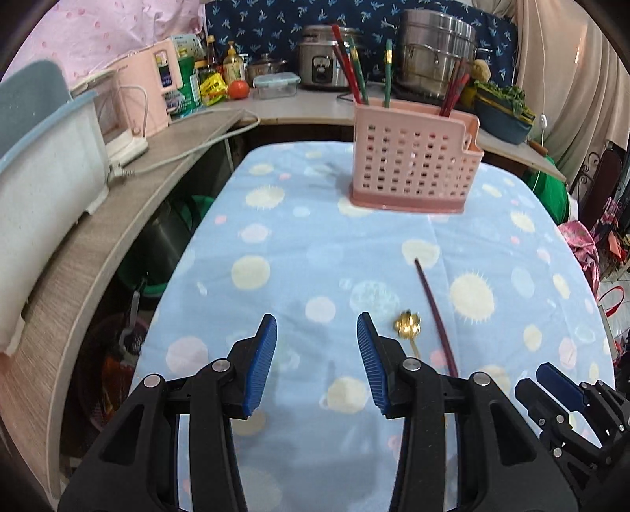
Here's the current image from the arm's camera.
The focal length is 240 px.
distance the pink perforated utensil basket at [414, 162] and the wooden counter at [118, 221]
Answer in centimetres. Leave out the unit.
39.0
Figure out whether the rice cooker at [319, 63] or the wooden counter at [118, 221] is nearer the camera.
wooden counter
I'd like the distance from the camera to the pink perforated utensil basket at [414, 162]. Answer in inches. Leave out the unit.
10.8
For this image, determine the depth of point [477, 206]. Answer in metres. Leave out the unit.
0.339
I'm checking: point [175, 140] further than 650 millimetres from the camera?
nope
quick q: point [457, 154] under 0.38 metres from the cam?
yep
